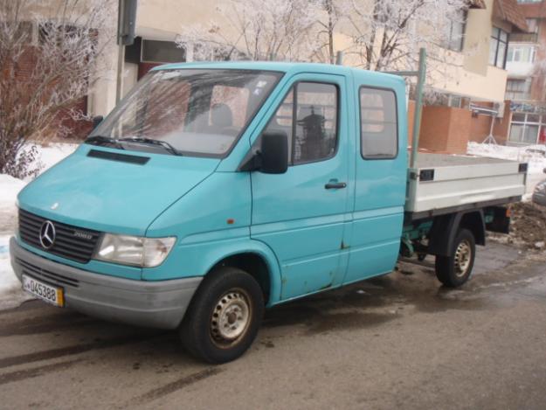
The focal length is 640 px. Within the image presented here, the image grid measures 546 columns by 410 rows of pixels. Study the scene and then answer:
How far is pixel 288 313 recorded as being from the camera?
19.8 feet

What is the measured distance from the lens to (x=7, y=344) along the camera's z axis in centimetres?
480

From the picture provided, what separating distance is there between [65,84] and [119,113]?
6113mm

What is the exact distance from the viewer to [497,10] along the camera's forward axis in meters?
34.2

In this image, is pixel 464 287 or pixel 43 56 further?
pixel 43 56

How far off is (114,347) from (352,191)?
2.29 metres

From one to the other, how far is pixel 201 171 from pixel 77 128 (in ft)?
42.5

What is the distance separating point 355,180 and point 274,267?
115 cm

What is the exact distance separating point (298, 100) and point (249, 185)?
2.91ft

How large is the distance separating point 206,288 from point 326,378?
1.07 m

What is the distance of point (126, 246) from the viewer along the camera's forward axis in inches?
162

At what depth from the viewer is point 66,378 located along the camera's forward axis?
4285 millimetres

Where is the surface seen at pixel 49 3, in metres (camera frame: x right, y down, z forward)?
(-4.26, -3.83, 12.28)

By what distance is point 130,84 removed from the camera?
1939 cm

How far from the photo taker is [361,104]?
220 inches

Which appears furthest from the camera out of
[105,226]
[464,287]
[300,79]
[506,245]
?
[506,245]

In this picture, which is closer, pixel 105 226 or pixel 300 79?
pixel 105 226

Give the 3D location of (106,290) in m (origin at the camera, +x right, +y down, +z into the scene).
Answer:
(-1.07, 0.55, 4.14)

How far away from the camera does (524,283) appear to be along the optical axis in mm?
7832

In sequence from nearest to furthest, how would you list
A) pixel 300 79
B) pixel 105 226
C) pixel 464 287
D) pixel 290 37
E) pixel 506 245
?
1. pixel 105 226
2. pixel 300 79
3. pixel 464 287
4. pixel 506 245
5. pixel 290 37

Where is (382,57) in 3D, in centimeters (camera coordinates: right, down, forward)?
(242, -328, 1431)

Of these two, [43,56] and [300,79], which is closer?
[300,79]

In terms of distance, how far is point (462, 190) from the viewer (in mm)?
7012
